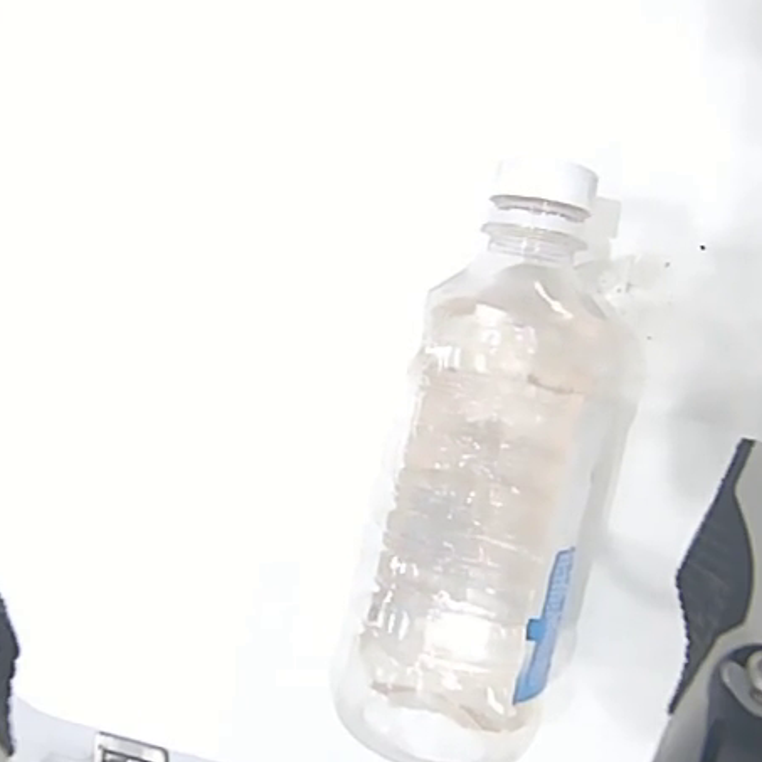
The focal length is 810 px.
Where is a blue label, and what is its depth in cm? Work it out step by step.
Position in the image: (544, 624)
Endpoints: (525, 699), (562, 551)
Span in the image = sqrt((562 - 525)^2 + (699 - 551)^2) = 153 px
True span ≈ 4.7 cm
Distance from the camera = focal length * true span / span in the image = 810 * 4.7 / 153 = 24.9 cm
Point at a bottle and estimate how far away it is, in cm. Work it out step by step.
Position in the image: (461, 619)
Endpoints: (405, 444), (591, 489)
Span in the image = sqrt((591 - 405)^2 + (489 - 444)^2) = 191 px
True span ≈ 6.5 cm
Distance from the camera = focal length * true span / span in the image = 810 * 6.5 / 191 = 27.6 cm
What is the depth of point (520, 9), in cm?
26.6
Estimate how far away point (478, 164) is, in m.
0.27
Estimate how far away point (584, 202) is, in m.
0.26
